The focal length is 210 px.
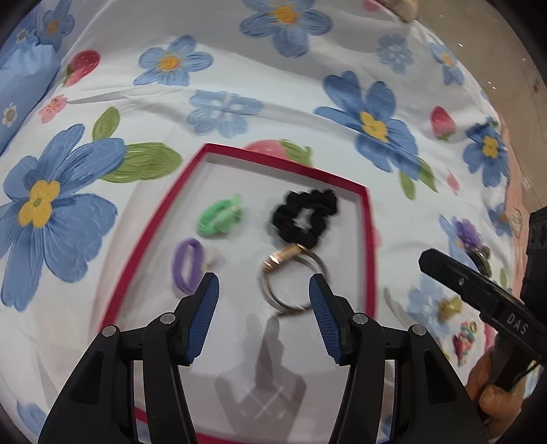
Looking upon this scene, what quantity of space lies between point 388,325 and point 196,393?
19.6 cm

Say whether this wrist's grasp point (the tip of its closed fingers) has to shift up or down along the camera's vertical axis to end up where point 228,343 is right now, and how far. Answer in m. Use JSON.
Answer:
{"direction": "down", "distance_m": 0.062}

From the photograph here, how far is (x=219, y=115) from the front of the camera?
11.06 inches

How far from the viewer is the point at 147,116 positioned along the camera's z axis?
0.835 ft

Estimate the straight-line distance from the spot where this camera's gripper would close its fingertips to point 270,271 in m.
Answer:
0.061

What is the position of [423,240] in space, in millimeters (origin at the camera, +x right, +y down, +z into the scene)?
(242, 24, 253)

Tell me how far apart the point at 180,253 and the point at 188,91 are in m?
0.259

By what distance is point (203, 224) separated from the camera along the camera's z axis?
198mm

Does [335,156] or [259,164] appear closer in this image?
[259,164]

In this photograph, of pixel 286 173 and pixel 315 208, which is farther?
pixel 286 173

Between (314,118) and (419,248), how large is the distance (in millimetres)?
260

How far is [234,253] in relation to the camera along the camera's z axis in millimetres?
196

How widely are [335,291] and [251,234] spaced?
10.2 cm

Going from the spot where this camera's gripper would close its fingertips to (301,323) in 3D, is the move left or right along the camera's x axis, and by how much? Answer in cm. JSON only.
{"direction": "right", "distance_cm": 3.3}

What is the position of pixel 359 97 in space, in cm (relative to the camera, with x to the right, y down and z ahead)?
(21.1, -28.0, 36.7)

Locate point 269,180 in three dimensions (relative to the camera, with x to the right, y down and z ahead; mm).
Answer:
(7, -54, 253)

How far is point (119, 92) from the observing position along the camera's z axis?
0.246 metres

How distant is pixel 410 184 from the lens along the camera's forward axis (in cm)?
32.0

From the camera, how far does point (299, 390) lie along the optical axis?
13.4 cm

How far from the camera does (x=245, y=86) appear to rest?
31.0cm

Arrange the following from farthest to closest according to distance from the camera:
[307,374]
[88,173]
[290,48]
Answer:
1. [290,48]
2. [88,173]
3. [307,374]

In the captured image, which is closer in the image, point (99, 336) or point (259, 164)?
point (99, 336)

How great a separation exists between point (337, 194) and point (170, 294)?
22.1cm

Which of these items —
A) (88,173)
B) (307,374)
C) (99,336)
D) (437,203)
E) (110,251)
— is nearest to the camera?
(99,336)

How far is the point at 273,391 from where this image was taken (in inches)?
5.16

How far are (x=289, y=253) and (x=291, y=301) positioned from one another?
44 millimetres

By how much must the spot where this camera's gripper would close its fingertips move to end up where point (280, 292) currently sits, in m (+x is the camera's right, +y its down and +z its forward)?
(0.016, 0.026, 0.052)
